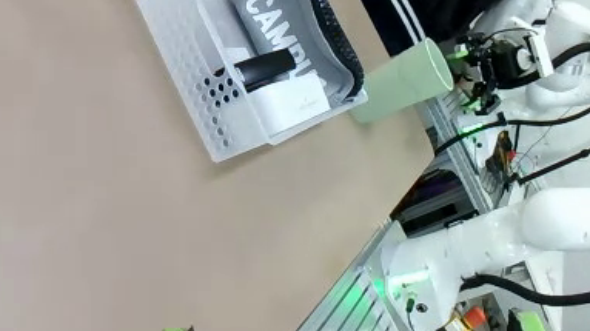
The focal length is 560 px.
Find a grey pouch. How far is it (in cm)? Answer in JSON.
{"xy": [284, 8], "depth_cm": 68.5}
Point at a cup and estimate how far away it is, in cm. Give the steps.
Location: (418, 74)
Edge pixels: (389, 61), (407, 107)
Size in the image = √((407 − 389)² + (107 − 61)²) = 49 px
True size ≈ 7.4 cm
Depth = focal length × true size ÷ size in the image = 560 × 7.4 ÷ 49 = 84.6 cm
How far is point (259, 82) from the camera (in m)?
0.561
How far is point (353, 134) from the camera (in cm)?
84.8
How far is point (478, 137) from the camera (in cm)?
201.7
